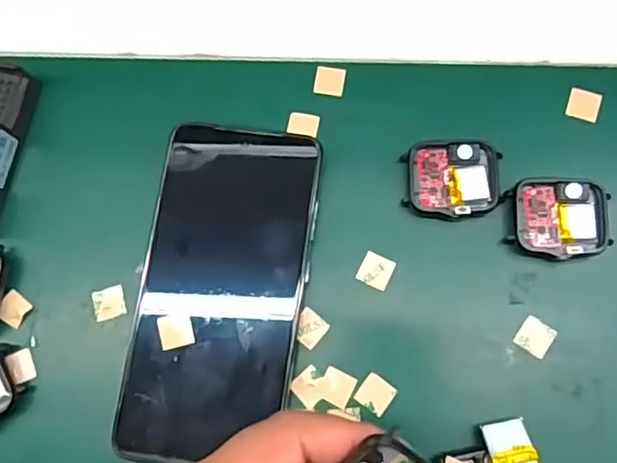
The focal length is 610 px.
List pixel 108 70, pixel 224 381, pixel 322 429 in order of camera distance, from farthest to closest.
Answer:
pixel 108 70 → pixel 224 381 → pixel 322 429

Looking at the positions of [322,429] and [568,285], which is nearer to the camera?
[322,429]

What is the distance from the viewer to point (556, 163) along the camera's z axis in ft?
1.00

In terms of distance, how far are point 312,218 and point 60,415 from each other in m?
0.16

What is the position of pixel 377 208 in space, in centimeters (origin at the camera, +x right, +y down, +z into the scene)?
(3.4, -1.2, 30.5)

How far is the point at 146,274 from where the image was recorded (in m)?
0.30

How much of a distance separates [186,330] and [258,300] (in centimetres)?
3.7

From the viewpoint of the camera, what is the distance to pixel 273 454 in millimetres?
201

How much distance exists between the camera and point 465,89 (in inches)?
12.41

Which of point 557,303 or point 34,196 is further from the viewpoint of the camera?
point 34,196

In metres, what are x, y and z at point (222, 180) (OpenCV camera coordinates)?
(-0.043, -0.025, 0.303)

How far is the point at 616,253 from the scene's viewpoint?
295 millimetres

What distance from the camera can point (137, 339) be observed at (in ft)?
0.96

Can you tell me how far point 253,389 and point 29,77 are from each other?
0.659ft

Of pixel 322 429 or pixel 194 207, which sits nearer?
pixel 322 429

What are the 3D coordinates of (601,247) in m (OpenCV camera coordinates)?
(0.139, 0.008, 0.291)

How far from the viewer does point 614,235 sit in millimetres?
295

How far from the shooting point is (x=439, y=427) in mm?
286

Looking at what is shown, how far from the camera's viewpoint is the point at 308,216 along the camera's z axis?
299 millimetres

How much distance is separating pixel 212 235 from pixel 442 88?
139 mm

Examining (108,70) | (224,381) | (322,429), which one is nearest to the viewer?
(322,429)

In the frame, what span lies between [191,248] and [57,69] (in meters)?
0.13

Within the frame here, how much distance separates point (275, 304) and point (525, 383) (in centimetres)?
12.3
